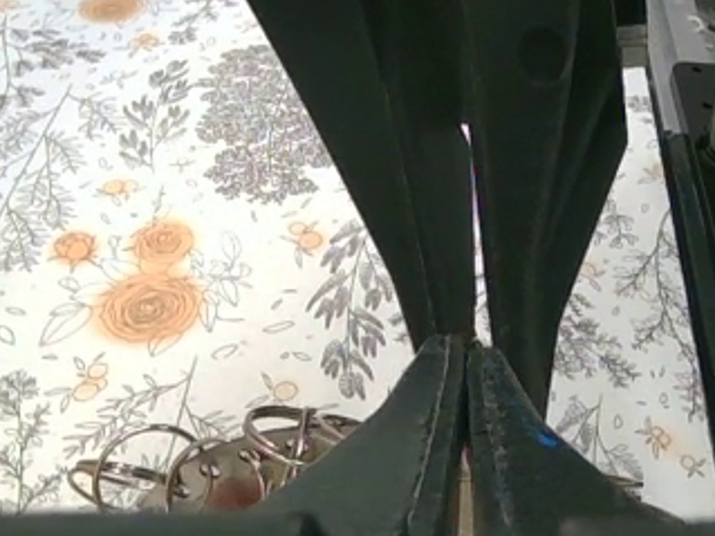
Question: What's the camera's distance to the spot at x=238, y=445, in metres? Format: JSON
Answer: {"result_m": 0.332}

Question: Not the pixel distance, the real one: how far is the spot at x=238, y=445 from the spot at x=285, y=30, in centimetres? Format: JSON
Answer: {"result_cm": 21.5}

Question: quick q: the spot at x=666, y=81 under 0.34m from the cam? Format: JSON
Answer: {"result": false}

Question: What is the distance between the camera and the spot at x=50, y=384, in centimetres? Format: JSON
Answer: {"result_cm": 36.1}

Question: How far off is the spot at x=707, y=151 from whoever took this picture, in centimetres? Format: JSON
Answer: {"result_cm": 44.1}

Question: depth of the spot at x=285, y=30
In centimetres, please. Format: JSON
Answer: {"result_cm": 14.6}

